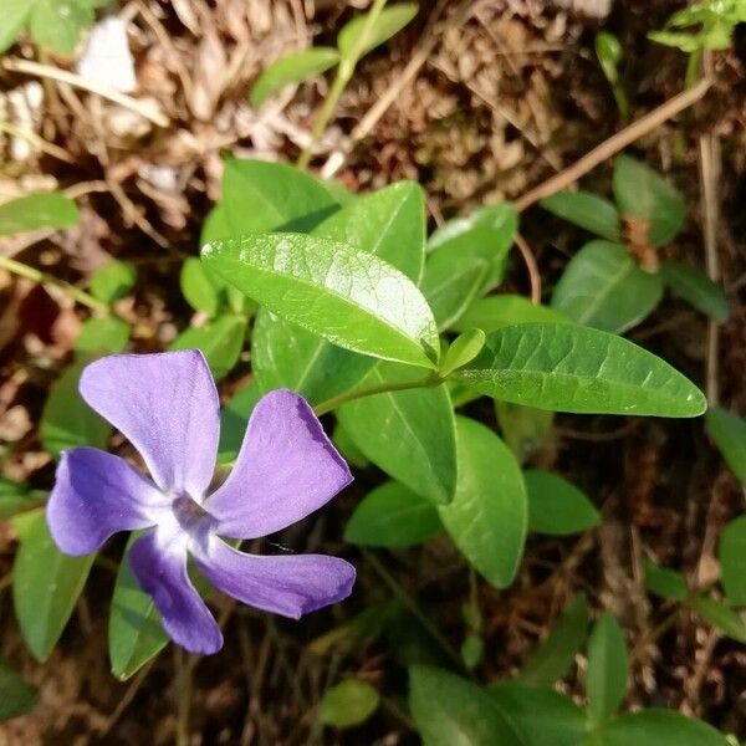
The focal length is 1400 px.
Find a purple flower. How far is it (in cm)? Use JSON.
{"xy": [182, 497], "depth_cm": 14.0}
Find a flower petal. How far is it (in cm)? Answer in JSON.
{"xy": [276, 578], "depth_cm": 13.1}
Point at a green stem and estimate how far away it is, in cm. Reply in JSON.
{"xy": [377, 391], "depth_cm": 14.0}
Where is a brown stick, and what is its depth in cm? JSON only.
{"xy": [614, 144], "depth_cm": 20.9}
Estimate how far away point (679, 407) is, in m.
0.128
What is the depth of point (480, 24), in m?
0.217
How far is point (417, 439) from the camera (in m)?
0.153
